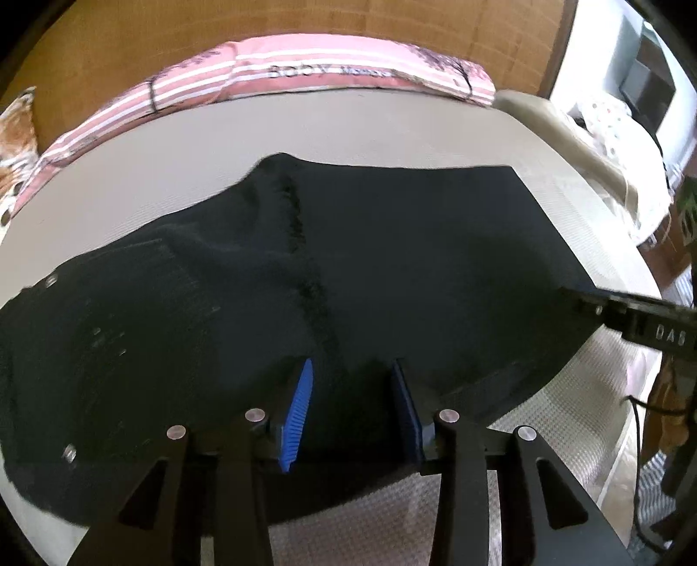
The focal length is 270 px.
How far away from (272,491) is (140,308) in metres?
0.130

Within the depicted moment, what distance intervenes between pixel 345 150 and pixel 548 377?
0.895 ft

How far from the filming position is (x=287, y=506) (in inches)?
3.72

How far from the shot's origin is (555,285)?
0.180 metres

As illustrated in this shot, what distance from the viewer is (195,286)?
5.62 inches

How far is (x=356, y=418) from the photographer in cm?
12.0

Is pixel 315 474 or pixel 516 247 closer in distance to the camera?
pixel 315 474

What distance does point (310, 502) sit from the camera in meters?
0.098

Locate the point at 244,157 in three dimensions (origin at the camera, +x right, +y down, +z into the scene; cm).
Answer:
(-10.7, -13.8, 22.9)

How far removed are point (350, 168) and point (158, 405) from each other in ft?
0.756

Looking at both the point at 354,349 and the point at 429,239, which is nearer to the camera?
the point at 354,349

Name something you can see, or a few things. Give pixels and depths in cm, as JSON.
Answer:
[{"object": "black fabric pants", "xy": [348, 261], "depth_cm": 16.5}]

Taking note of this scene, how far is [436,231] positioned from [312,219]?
0.091 metres

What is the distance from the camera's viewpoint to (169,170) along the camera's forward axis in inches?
8.48

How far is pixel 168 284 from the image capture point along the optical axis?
140 millimetres

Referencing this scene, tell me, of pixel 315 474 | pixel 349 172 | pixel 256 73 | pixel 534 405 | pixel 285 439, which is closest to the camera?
pixel 285 439

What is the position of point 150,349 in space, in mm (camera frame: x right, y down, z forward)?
(-113, 31, 119)

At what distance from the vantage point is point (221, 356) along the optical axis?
0.412 ft
